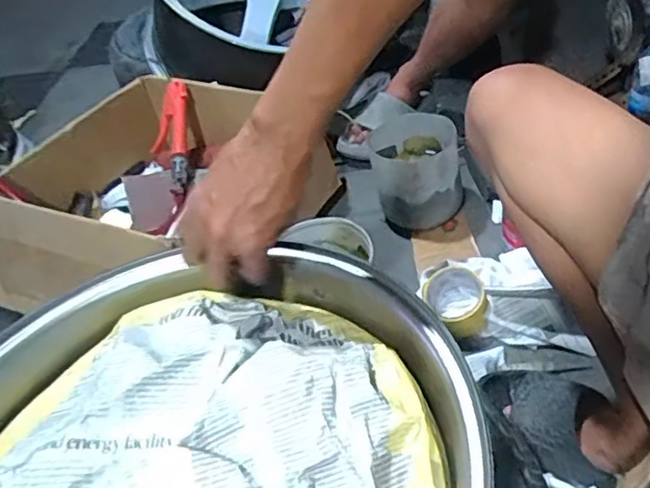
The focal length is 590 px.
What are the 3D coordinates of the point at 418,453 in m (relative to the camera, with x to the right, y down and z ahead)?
(0.067, 0.145, 0.426)

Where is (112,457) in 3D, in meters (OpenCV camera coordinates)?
(-0.139, 0.141, 0.445)

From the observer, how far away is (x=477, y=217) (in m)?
1.02

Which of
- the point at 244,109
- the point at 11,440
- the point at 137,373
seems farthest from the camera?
the point at 244,109

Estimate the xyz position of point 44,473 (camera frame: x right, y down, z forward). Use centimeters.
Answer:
(-17.7, 14.5, 43.6)

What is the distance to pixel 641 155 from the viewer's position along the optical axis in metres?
0.46

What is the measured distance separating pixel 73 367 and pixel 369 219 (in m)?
0.62

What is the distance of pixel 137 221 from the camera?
1014 millimetres

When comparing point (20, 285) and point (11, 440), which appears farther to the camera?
point (20, 285)

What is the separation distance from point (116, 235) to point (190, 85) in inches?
14.65

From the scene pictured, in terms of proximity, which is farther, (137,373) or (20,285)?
(20,285)

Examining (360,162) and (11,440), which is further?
(360,162)

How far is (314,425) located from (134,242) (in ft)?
1.51

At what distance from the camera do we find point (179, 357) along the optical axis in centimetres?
46.9

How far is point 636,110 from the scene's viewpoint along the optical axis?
0.94 metres

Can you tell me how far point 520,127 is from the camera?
0.48 meters

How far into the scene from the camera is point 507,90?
0.48 meters

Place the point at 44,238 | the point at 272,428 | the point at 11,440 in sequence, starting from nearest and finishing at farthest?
the point at 272,428 → the point at 11,440 → the point at 44,238

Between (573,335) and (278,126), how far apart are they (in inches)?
21.78

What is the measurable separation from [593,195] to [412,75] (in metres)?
0.69

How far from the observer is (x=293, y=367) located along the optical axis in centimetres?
45.5

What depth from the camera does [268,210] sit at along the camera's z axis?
46.4 centimetres

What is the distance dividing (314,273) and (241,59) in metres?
0.79
